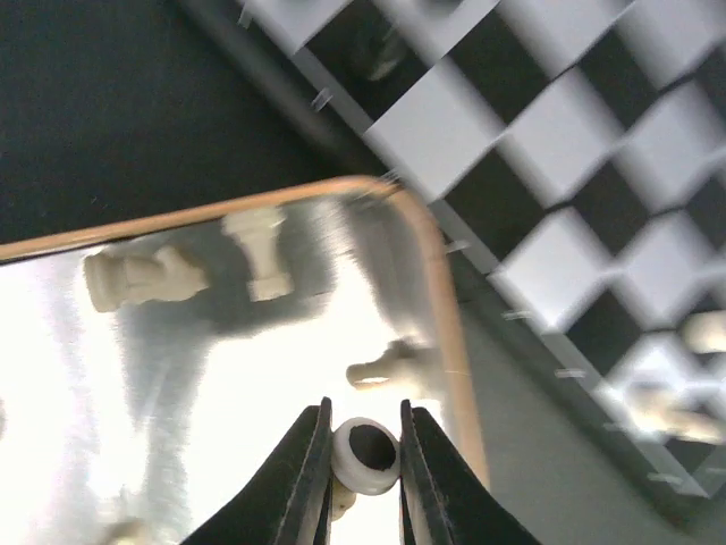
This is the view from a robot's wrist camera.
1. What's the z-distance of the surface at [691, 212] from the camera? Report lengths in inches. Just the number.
6.4
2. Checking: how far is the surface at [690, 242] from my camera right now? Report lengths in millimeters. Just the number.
163
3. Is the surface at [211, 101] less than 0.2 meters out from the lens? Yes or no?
Yes
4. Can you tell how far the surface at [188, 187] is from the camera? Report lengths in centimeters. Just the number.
14.4
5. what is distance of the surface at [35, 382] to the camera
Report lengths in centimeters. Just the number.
13.9
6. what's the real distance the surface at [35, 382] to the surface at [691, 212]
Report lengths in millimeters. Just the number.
233
